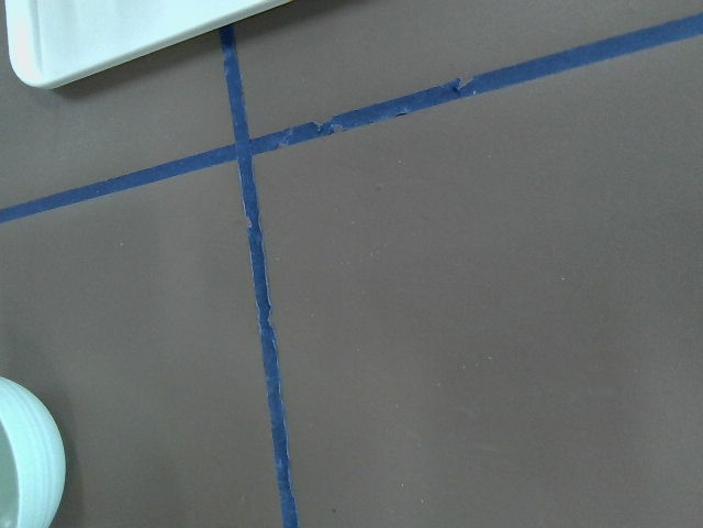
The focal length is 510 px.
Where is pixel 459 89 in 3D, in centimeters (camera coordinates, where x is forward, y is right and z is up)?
(26.9, 5.6, 9.1)

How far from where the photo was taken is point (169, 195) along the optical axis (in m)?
0.327

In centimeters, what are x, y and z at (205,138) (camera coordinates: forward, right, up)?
(32.0, -9.2, 7.8)

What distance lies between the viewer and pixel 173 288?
1.063 feet

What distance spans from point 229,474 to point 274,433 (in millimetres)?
41

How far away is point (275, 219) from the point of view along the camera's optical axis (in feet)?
0.990

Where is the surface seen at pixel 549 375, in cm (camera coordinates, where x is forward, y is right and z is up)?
(25.0, 9.7, -5.6)

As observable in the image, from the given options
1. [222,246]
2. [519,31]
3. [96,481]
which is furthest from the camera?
[96,481]

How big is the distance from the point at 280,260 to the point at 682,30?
233 millimetres

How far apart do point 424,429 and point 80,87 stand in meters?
0.323

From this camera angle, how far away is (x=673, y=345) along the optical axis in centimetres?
23.3

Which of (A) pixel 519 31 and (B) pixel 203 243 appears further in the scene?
(B) pixel 203 243

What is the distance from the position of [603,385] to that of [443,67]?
180mm

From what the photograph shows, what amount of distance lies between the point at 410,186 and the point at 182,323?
0.166m

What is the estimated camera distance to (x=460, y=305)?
10.43 inches

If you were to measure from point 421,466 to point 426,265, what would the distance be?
0.349 feet

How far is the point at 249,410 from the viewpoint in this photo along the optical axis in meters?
0.302

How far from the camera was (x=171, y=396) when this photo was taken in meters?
0.321

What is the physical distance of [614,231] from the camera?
0.243 metres

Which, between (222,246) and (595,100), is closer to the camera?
(595,100)

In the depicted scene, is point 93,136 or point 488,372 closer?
point 488,372

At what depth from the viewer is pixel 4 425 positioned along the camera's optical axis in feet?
0.954

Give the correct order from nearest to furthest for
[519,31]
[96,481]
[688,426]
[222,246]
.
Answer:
1. [688,426]
2. [519,31]
3. [222,246]
4. [96,481]
